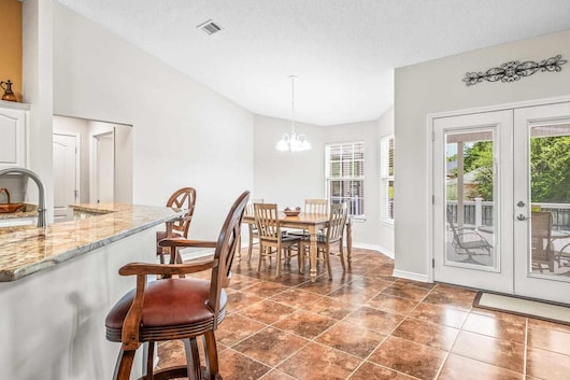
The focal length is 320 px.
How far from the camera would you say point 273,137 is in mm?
6511

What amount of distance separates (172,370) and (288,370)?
84 centimetres

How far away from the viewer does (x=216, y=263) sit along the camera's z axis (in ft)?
4.00

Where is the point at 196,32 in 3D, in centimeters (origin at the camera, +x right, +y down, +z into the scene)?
(-100, -178, 362)

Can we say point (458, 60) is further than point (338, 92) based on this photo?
No

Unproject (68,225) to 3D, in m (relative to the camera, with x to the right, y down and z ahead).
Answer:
(-1.03, 0.17, 1.57)

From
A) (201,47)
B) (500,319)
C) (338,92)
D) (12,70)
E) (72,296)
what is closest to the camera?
(72,296)

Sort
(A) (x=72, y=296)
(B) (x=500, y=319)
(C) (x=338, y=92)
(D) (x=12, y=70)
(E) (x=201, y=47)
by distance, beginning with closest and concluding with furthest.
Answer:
(A) (x=72, y=296) < (B) (x=500, y=319) < (D) (x=12, y=70) < (E) (x=201, y=47) < (C) (x=338, y=92)

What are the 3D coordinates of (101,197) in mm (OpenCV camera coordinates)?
(-2828, 112, 5068)

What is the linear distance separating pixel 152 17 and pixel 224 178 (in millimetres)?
2761

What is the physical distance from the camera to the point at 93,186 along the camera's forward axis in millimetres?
5348

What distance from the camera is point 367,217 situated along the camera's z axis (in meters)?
6.10

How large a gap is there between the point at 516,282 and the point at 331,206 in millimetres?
2171

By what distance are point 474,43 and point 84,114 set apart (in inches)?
175

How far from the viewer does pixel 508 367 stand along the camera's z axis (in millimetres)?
2057

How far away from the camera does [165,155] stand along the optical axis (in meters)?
4.72

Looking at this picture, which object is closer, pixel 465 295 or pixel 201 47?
pixel 465 295

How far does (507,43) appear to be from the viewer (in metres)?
3.19

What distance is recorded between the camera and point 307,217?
14.4ft

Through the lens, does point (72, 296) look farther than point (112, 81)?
No

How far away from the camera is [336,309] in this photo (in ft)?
10.1

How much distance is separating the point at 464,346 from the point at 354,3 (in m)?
2.90

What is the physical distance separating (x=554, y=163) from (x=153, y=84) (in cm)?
491
